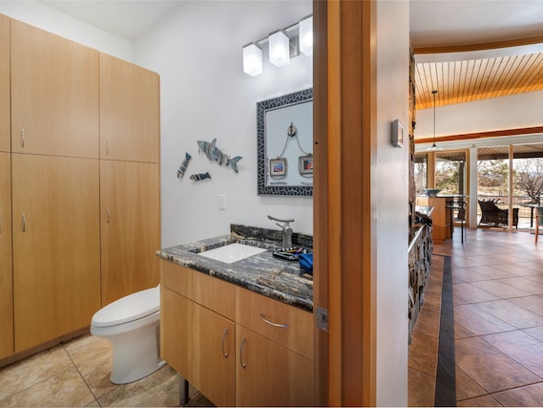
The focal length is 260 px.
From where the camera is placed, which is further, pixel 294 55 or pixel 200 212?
pixel 200 212

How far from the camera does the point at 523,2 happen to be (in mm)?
2280

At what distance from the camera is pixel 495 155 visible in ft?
23.0

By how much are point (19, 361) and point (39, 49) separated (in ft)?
7.57

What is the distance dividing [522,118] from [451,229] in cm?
303

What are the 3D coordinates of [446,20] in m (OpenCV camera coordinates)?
(1.63, -1.71, 2.49)

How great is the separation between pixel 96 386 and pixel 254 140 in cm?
193

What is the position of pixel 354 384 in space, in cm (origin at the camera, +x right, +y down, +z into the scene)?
(20, 43, 63)

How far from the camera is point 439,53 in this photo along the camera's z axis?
309 cm

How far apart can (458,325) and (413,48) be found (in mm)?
2943

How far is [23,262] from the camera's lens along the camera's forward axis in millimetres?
1829

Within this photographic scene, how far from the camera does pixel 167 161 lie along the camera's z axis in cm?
262

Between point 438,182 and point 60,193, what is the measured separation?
8762mm

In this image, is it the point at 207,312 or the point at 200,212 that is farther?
the point at 200,212

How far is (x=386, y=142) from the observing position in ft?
2.58

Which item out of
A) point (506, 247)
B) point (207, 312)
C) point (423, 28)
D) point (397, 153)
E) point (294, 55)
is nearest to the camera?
point (397, 153)

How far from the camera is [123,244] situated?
240cm

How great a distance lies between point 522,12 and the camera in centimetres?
243

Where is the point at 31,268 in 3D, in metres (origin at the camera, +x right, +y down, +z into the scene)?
(-1.78, 0.47, 1.87)

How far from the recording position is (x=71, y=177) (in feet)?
6.76

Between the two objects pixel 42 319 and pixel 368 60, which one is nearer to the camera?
pixel 368 60

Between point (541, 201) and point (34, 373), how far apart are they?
376 inches

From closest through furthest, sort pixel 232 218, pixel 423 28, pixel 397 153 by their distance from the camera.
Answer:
pixel 397 153 → pixel 232 218 → pixel 423 28
